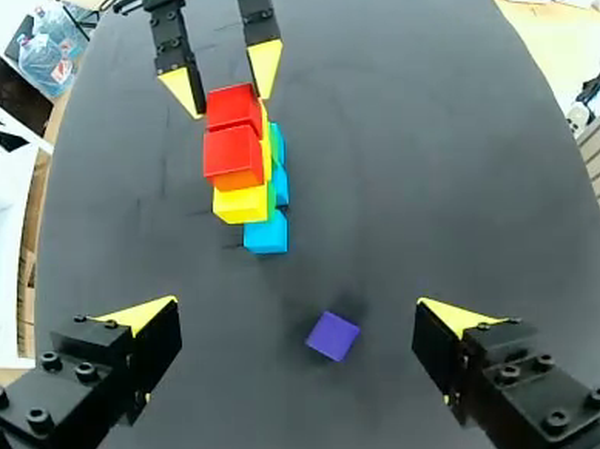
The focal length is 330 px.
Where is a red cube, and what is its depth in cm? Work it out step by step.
Pixel: (230, 150)
Endpoints: (226, 129), (237, 188)
Span in the image = √((237 - 226)² + (188 - 129)²) = 60 px
Physical span ≈ 3.7 cm
Depth = focal length × physical span / span in the image = 330 × 3.7 / 60 = 20.4 cm
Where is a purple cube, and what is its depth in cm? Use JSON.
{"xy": [333, 335], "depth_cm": 21.9}
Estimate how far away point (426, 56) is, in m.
0.336
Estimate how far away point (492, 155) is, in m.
0.278
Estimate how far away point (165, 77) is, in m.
0.195
